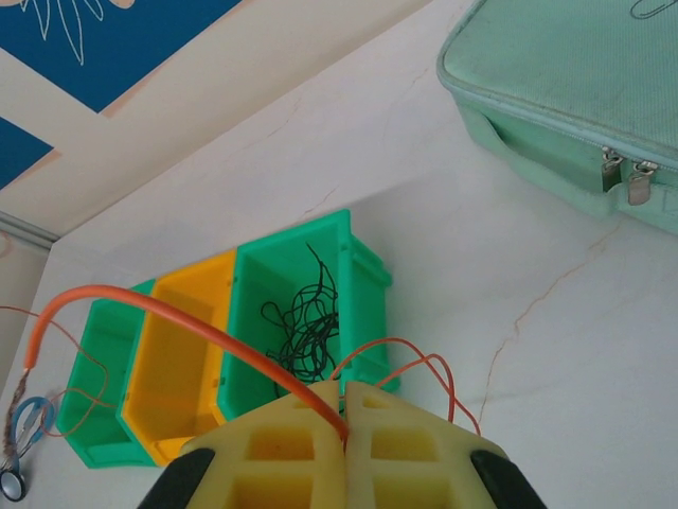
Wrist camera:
Q: How far are the point at (336, 439) and the point at (653, 49) from each other, in mm? Leave out the unit.
A: 290
Q: Measured from the camera, is the point at (589, 330) farther than the point at (659, 63)? Answer yes or no.
A: yes
Q: What depth does the camera see the point at (350, 273) at, in mm? Leave out the unit.
A: 302
Q: Estimate the real-world distance between the point at (589, 330) and the point at (659, 63). Give it in mm. Leave out the unit.
A: 163
Q: How far is it from the point at (175, 19) over to the point at (350, 273), in mm? Leave out the unit.
A: 437
Q: Give me the difference in range between the point at (175, 19) and the point at (655, 397), the first being farther. Give it in mm. Leave out the unit.
A: 282
Q: I'd like the distance from the camera to the point at (336, 439). Give it in mm. Leave out the unit.
A: 67
